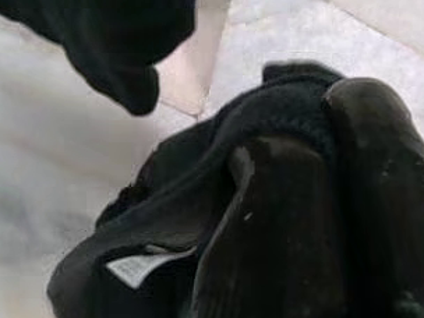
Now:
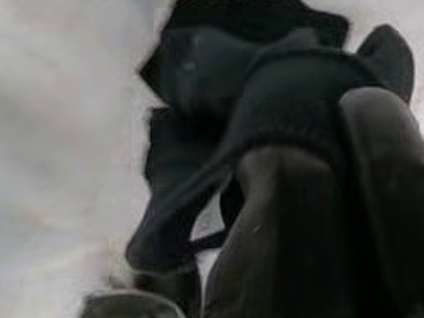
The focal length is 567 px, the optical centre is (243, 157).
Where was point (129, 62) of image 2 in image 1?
out of view
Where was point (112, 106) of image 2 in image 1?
out of view
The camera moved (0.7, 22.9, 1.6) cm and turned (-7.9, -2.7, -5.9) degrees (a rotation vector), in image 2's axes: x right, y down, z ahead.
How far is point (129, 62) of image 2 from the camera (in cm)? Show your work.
Match in image 1: out of view, so can't triangulate
Estimated depth: about 64.3 cm
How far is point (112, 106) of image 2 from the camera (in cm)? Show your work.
Match in image 1: out of view, so can't triangulate
Estimated depth: about 64.0 cm
